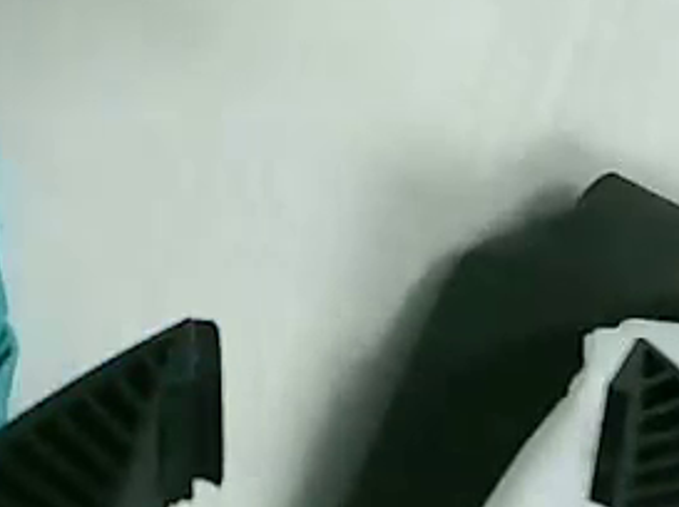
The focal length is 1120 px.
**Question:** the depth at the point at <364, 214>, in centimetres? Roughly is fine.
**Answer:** 21

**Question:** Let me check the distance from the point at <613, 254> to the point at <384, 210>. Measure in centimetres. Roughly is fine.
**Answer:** 4

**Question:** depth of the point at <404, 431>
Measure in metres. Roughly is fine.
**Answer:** 0.20

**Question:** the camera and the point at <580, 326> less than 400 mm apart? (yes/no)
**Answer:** yes

